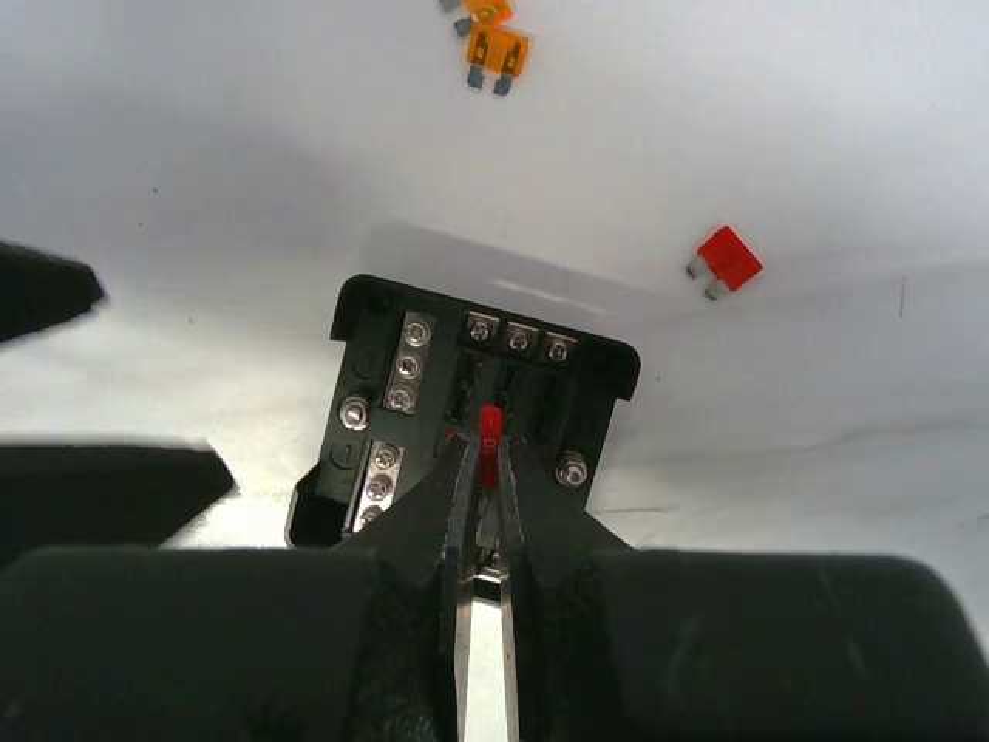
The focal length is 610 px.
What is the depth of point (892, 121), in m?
0.196
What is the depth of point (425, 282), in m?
0.203
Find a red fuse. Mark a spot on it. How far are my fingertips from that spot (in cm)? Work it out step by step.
Where the fingertips would meet: at (475, 448), depth ≈ 14.9 cm
Red fuse: at (727, 258), depth ≈ 19.9 cm
Ahead = object depth - fingertip depth = 19.9 - 14.9 = 5.0 cm
Right of the fingertips ≈ 8.1 cm
Down from the fingertips ≈ -5.6 cm
Straight-line distance = √(ahead² + right² + down²) = √(5.0² + 8.1² + (-5.6)²) = 11.0 cm
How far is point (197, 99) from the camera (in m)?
0.199
